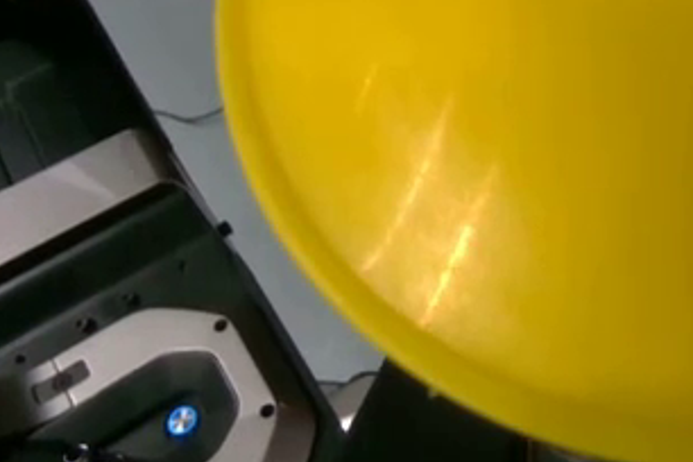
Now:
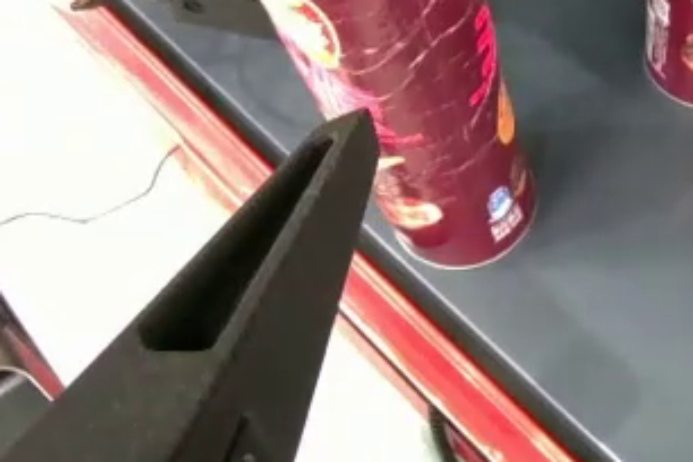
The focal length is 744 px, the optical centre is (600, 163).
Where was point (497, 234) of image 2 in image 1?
hidden
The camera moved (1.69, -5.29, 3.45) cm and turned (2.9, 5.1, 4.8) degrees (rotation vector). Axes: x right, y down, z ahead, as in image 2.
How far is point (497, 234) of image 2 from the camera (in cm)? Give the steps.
In image 1: hidden, so can't triangulate
Depth: about 30.5 cm
